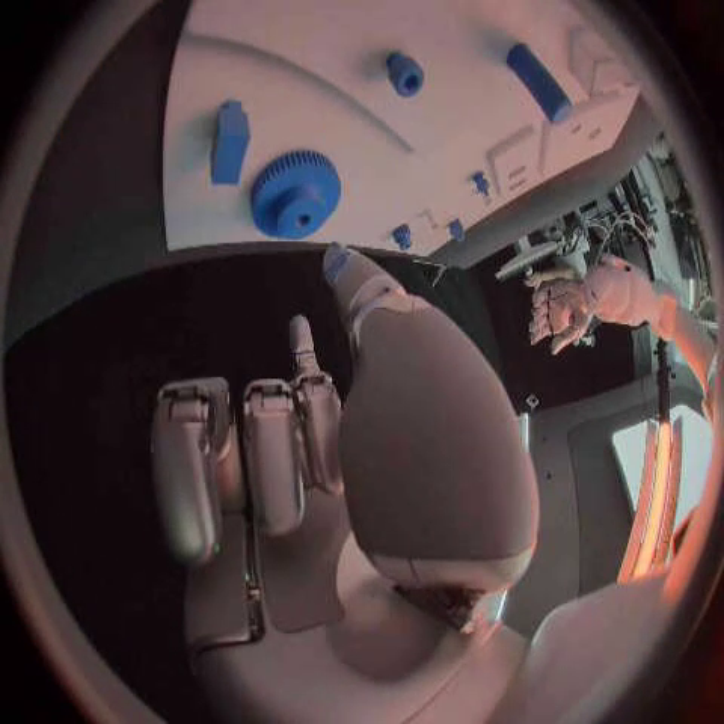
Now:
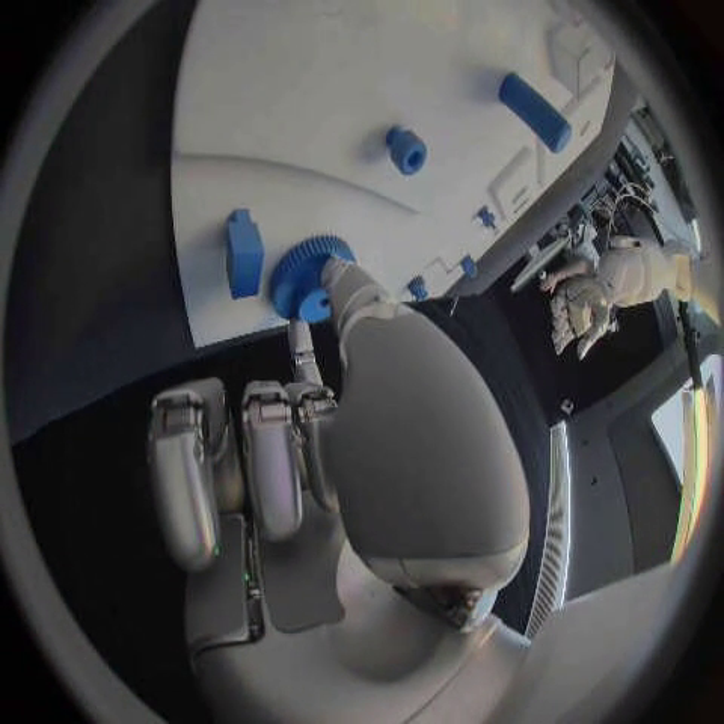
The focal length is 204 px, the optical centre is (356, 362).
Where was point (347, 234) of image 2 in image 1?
[336, 156]
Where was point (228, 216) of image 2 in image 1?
[221, 104]
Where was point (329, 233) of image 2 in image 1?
[318, 149]
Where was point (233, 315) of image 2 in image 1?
[209, 218]
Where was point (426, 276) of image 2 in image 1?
[412, 226]
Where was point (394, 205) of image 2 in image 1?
[388, 137]
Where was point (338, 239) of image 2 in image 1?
[327, 159]
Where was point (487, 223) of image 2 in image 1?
[481, 189]
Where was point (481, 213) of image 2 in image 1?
[476, 177]
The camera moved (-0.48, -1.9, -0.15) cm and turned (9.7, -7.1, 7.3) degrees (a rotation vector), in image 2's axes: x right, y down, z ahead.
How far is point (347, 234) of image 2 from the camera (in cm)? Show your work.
In image 1: (336, 156)
Lens distortion: too large to triangulate
Depth by eye ≈ 12.3 cm
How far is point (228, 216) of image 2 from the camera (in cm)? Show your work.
In image 1: (221, 104)
Lens distortion: too large to triangulate
Depth by eye ≈ 7.1 cm
